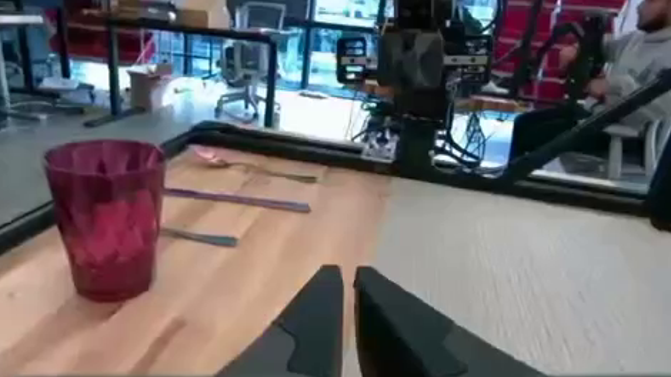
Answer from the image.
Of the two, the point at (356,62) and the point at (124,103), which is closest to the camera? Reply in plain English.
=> Pretty sure it's the point at (356,62).
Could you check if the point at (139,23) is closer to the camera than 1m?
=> nope
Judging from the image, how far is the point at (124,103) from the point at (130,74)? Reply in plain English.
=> ~0.31m
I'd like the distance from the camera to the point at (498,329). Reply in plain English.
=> 0.38m from the camera.
